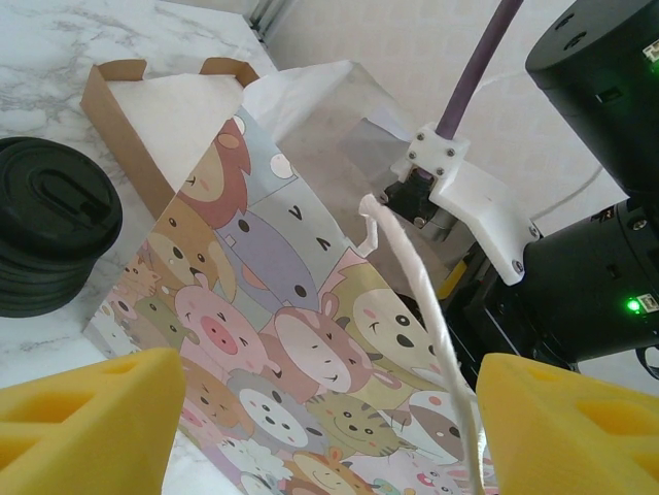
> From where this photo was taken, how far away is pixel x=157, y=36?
52.8 centimeters
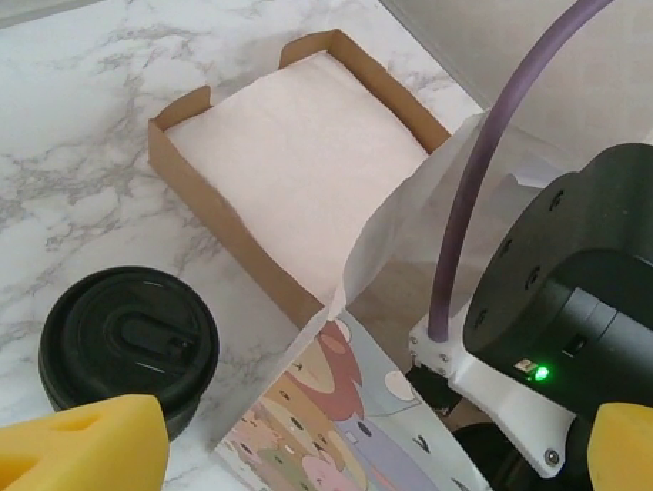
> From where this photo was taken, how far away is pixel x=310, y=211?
45.3 centimeters
